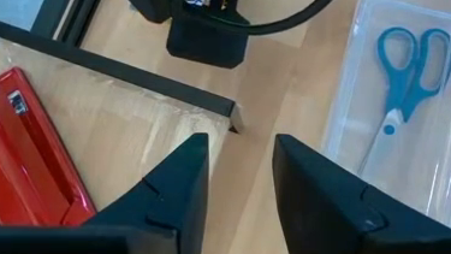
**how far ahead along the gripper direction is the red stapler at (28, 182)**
97 millimetres

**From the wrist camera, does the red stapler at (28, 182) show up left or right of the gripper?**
left

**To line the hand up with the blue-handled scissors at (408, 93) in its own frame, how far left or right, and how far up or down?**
196 millimetres to the right, then 88 millimetres down

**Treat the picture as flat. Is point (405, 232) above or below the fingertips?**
below

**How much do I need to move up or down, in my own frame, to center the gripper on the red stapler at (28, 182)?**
75 millimetres down

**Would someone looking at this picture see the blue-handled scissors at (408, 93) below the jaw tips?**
no

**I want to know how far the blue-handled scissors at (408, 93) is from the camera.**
399 millimetres

